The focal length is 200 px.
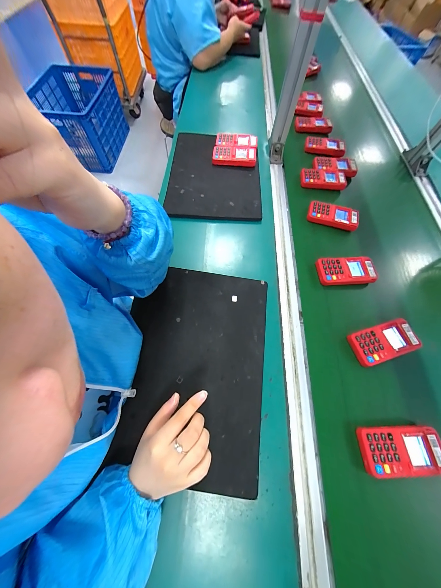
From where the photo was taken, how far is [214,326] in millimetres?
387

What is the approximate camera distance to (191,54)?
2.716ft

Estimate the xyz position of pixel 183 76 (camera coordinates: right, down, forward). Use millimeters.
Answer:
(-172, -1018, 948)

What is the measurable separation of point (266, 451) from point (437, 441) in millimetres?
266

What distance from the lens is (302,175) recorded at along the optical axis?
568 millimetres

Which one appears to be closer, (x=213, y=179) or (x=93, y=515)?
(x=93, y=515)

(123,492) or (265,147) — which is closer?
(123,492)

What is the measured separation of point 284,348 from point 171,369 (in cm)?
21.0

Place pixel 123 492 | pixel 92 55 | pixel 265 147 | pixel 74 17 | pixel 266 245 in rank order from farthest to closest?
pixel 92 55, pixel 74 17, pixel 265 147, pixel 266 245, pixel 123 492

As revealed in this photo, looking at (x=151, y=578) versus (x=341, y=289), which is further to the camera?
(x=341, y=289)

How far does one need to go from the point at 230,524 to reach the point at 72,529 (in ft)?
0.641

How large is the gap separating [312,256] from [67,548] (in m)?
0.594

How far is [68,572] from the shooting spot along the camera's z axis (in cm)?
20.2

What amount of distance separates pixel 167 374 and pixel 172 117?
54.96 inches

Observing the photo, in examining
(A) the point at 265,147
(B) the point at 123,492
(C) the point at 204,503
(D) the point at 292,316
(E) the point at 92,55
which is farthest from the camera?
(E) the point at 92,55

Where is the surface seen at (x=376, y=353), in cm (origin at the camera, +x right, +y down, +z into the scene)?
(28.6, 10.9, 37.3)

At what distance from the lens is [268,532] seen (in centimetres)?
27.8

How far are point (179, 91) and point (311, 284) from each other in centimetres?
116.0

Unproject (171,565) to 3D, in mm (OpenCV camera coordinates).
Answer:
(-62, 349, 260)

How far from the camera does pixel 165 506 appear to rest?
0.279 m

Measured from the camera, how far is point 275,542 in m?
0.275

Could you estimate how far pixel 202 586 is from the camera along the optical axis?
0.839ft

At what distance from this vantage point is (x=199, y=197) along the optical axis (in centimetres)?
52.7
